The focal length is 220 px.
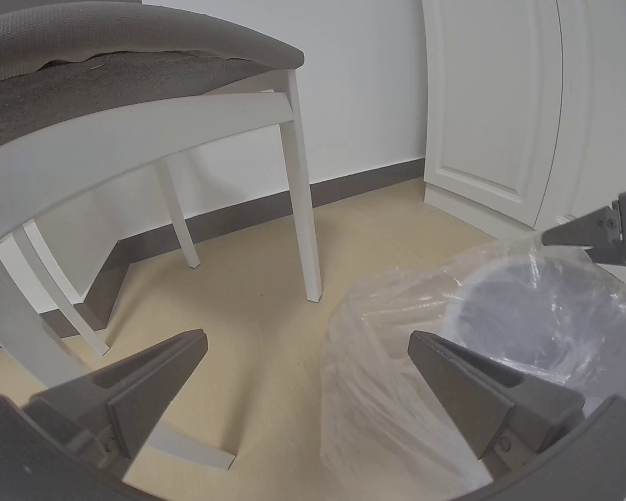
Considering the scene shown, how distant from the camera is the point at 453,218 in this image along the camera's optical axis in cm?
67.6

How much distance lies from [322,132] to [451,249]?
0.546 meters

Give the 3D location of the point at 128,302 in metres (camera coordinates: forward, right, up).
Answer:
(0.486, -0.492, -0.153)

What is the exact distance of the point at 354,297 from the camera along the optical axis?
45.8 cm

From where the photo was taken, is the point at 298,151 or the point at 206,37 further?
the point at 298,151

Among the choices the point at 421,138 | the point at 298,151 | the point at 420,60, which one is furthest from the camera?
the point at 421,138

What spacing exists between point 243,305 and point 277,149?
1.588 ft

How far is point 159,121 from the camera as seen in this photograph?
0.105 m

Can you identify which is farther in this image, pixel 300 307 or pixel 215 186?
pixel 215 186

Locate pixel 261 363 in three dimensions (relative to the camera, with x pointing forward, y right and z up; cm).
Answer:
(36.3, -8.7, -19.8)

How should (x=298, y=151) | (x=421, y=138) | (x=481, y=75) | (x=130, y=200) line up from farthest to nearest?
1. (x=421, y=138)
2. (x=130, y=200)
3. (x=481, y=75)
4. (x=298, y=151)

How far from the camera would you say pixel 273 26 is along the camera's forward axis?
1.471ft

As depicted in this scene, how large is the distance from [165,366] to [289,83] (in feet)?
1.000

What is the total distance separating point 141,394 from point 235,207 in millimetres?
703

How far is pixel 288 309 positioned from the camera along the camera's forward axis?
1.507 feet

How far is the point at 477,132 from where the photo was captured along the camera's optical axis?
0.477 metres

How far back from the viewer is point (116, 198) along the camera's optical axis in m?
0.515

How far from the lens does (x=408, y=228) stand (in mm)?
656

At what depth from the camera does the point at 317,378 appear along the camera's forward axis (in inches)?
13.26

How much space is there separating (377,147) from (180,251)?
0.821 meters

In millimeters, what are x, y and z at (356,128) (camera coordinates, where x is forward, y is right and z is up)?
(733, 163, 442)

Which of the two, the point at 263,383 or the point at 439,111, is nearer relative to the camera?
the point at 263,383

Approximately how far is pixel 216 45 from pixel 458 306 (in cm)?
24.8
